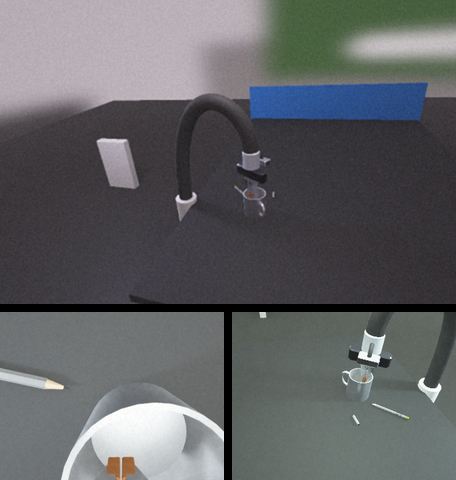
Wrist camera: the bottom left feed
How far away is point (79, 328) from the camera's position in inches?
7.03

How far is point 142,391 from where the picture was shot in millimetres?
132

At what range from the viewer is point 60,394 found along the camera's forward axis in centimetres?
18.8

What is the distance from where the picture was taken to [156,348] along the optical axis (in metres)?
0.18

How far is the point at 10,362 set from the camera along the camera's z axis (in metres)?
0.18

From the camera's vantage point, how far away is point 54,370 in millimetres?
185

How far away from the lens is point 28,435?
19.5 cm

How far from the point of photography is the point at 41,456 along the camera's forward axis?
0.650ft
